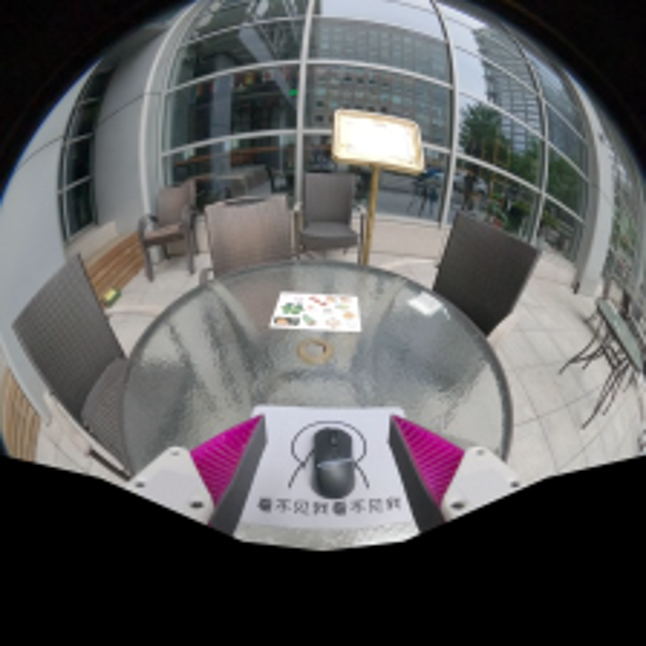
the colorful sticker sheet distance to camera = 25.4 inches
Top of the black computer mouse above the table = 1.8 inches
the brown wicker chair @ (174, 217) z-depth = 94.4 inches
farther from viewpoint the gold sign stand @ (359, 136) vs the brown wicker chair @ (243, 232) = the brown wicker chair
